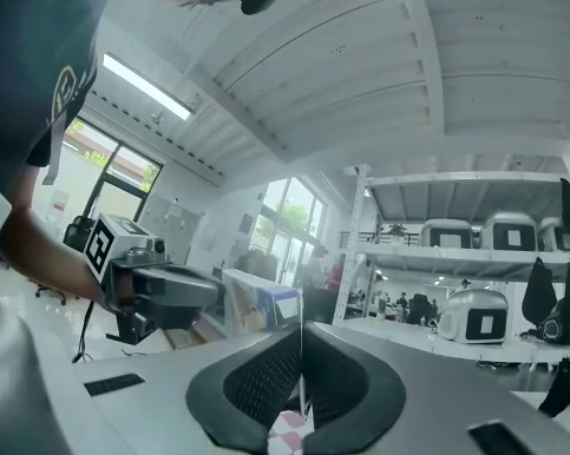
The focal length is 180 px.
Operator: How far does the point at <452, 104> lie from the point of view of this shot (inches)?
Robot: 39.7 in
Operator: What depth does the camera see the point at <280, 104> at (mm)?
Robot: 1756 mm
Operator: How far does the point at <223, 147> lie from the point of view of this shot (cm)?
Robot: 272.2 cm
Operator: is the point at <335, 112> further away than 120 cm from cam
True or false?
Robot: true
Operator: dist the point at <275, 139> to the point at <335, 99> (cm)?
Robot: 100.5 cm
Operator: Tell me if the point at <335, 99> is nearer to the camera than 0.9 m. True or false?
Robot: false
